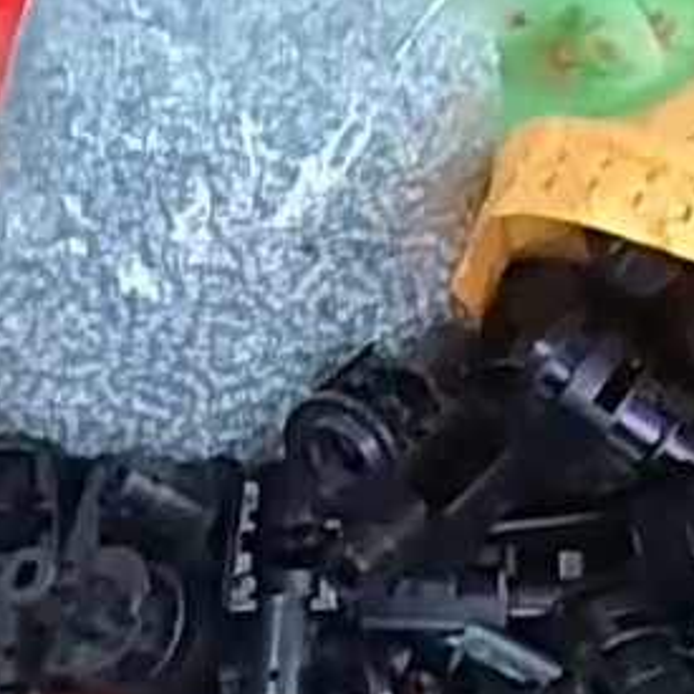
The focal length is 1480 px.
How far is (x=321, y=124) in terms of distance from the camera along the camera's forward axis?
0.309 meters

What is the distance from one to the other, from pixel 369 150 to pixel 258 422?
6.5cm

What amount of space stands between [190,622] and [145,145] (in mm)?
100

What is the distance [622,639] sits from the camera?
293mm

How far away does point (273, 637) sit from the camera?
0.300 meters

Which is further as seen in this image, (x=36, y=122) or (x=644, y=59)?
(x=644, y=59)

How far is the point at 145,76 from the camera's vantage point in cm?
31.3

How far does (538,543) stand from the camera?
334 mm

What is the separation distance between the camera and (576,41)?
1.357ft

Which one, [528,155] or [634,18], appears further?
[634,18]

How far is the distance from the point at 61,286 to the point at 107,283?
1.1 centimetres

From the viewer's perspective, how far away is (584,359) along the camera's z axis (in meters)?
0.302

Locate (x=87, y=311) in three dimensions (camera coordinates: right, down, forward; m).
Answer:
(-0.056, -0.008, 0.319)

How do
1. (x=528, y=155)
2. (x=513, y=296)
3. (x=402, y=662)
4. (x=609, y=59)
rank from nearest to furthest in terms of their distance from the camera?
(x=528, y=155) < (x=402, y=662) < (x=513, y=296) < (x=609, y=59)

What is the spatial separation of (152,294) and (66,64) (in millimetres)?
55

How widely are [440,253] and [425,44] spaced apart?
4.7cm

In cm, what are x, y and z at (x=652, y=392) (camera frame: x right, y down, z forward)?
(6.3, 0.9, 30.3)

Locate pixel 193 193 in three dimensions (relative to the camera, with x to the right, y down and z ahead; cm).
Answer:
(-3.2, -3.2, 30.8)

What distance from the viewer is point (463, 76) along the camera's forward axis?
327 mm

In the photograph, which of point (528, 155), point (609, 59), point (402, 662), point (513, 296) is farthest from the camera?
point (609, 59)

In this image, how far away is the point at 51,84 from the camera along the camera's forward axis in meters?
0.320

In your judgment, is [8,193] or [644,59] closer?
[8,193]
